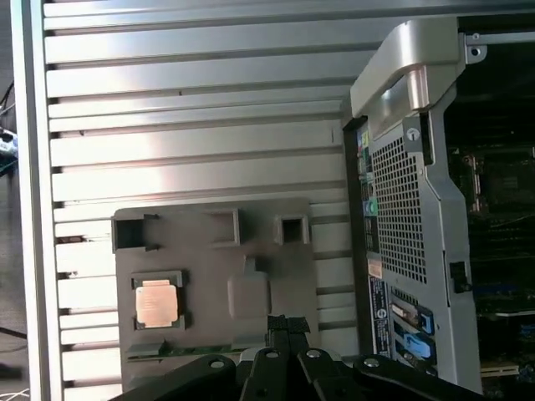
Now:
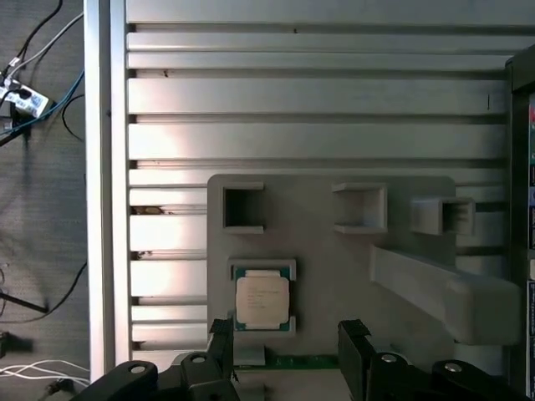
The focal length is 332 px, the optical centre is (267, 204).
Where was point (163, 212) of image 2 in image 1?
[84, 240]
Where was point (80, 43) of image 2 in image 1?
hidden
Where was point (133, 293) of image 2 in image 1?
[60, 306]
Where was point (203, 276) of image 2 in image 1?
[115, 289]
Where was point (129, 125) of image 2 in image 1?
[53, 175]
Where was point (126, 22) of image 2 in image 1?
[47, 97]
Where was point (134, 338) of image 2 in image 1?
[63, 342]
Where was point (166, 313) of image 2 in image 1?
[88, 320]
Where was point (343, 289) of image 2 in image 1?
[225, 292]
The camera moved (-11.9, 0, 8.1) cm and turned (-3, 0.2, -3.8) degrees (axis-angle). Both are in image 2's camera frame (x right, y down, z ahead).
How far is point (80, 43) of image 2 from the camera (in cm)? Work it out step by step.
Match in image 1: hidden, so can't triangulate
Depth by eye: about 107.8 cm
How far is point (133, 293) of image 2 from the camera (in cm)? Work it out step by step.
Match in image 1: (60, 306)
Lens distortion: small
With the camera's turn undone = (60, 306) rotated by (3, -0.2, 3.8) degrees = (56, 274)
Disparity in x = 56 - 133 = -77 px
Pixels from centre = 56 - 267 = -211 px
Depth = (focal length * move right - pixels from centre * move ahead) / disparity = (332 * (-11.9) - (-211) * 8.1) / (-77) = (-3950.8 - (-1709.1)) / (-77) = -2241.7 / (-77) = 29.1 cm
